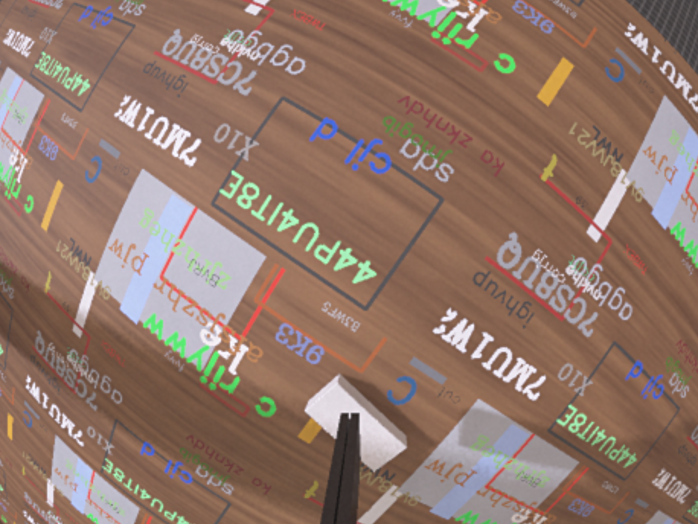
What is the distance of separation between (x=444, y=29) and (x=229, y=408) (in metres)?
0.215

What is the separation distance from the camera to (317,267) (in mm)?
158

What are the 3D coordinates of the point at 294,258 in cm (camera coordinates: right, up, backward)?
(-2.4, 0.2, -15.8)

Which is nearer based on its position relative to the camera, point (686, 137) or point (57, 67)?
point (686, 137)

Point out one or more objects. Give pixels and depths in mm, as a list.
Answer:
- block (372, 421): 149 mm

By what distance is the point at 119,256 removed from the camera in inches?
6.55

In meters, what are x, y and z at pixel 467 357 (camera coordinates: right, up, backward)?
(0.054, -0.043, -0.155)

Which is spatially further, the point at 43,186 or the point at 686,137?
the point at 43,186

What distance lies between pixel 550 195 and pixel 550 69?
0.216 feet

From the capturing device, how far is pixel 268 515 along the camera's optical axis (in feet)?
0.560

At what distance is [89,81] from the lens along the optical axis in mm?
162

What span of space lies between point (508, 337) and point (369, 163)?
0.100m

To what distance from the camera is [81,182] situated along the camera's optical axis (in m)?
0.166

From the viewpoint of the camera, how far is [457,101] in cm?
14.8

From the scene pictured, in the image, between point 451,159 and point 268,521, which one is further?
point 268,521

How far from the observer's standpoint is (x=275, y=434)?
0.166 m

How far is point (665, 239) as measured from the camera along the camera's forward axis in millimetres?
141

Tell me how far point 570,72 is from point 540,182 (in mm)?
64
